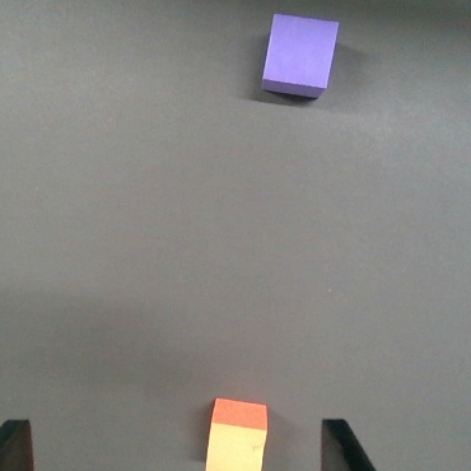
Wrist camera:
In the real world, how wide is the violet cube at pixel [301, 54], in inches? 2.5
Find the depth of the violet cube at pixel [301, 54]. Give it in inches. 17.9
